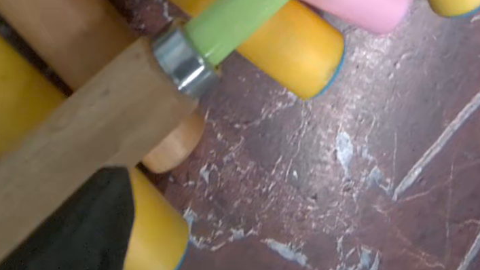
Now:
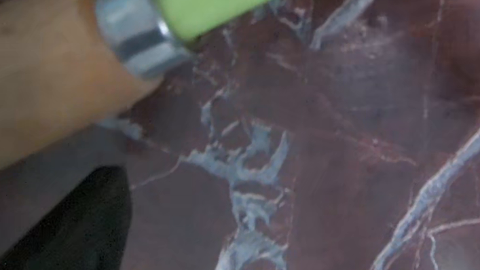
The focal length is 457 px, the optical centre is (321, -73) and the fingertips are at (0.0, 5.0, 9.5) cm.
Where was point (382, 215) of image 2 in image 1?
out of view
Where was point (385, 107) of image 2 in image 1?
[427, 231]
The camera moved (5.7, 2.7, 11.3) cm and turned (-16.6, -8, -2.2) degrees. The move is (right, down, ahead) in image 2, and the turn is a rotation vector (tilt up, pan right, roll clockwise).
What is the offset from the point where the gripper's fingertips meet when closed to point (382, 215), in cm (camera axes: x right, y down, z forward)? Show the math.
In image 1: out of view, so can't triangulate
Estimated depth ≈ 12.0 cm
Right of the camera ≈ 1.6 cm
Down from the camera ≈ 7.1 cm
From the fingertips = (right, down, depth) - fingertips = (1.6, 7.1, 12.0) - (0.0, 5.0, 9.5) = (1.6, 2.1, 2.5) cm
Between the fingers? no
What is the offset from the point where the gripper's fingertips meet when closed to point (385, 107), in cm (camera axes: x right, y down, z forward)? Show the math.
In image 1: (427, 231)
Lens distortion: small
Without the rotation = (427, 231) rotated by (16.6, 8, 2.2) degrees = (470, 79)
Parallax in x = 470 - 385 = 85 px
Pixels from centre = 470 - 321 = 149 px
Depth = (focal length * move right - pixels from centre * move ahead) / parallax = (457 * 5.7 - 149 * 11.3) / 85 = (2604.9 - 1683.7) / 85 = 921.2 / 85 = 10.8 cm
Right of the camera ≈ 1.5 cm
Down from the camera ≈ 4.0 cm
From the fingertips = (right, down, depth) - fingertips = (1.5, 4.0, 10.8) - (0.0, 5.0, 9.5) = (1.5, -1.0, 1.3) cm
Between the fingers? no
